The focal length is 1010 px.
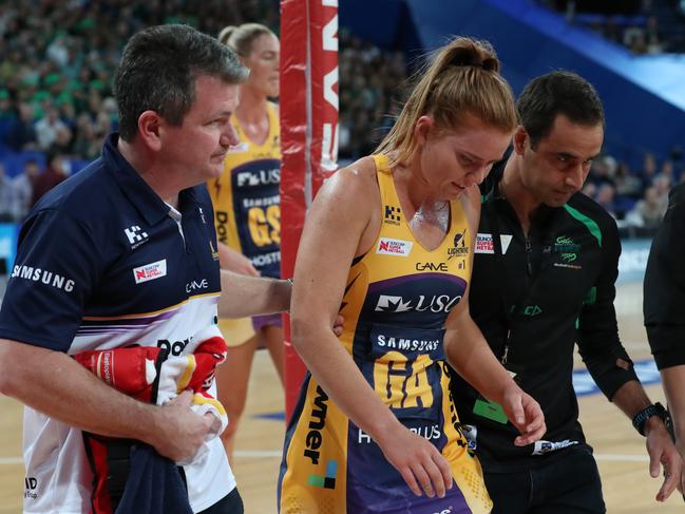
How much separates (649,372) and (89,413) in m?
7.61

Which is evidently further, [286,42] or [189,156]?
[286,42]

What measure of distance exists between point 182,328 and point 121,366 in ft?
0.73

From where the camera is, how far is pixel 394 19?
81.5 feet

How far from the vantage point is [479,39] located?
2791 millimetres

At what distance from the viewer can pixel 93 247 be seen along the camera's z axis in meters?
2.14

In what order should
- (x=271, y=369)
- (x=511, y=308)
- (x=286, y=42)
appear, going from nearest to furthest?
(x=511, y=308), (x=286, y=42), (x=271, y=369)

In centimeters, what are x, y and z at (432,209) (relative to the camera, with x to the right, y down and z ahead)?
(24, -13, 267)

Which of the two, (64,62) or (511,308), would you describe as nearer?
(511,308)

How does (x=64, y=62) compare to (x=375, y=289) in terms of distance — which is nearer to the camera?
(x=375, y=289)

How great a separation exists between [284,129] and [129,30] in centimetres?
1619

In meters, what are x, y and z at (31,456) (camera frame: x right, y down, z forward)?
(-0.72, 0.46, 2.34)

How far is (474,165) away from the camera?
2490mm

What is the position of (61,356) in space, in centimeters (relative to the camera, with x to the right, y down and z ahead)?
(-58, 20, 209)

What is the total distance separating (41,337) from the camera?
81.0 inches

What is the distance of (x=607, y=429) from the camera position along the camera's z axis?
7.10 m

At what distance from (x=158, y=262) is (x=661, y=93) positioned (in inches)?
895

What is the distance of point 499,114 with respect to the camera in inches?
96.8

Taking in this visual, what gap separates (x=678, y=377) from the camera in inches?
111

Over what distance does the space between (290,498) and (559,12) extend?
24850mm

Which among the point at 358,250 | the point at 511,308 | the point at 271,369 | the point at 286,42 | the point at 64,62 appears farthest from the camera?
the point at 64,62

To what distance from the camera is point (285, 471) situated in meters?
2.69

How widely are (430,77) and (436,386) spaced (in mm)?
806
